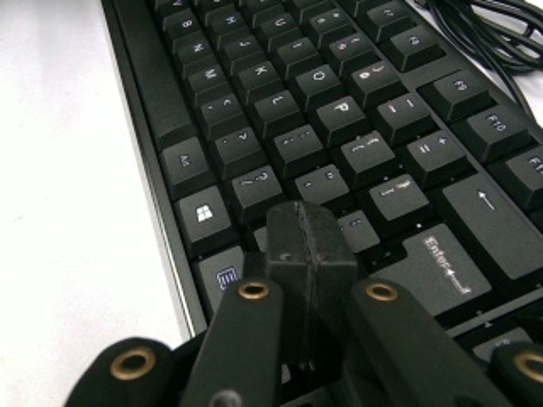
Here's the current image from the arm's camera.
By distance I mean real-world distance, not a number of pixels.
The distance separating the point at (0, 22) and the point at (206, 163) is roughly two hundred four millimetres.
The point at (206, 163) is at a depth of one hundred thirty-one millimetres.
The distance of the point at (14, 362) from the point at (382, 124) is about one hundred fifty-two millimetres.
Taking the point at (382, 124) as the reference, the point at (0, 22) is farther away by ninety-eight millimetres.
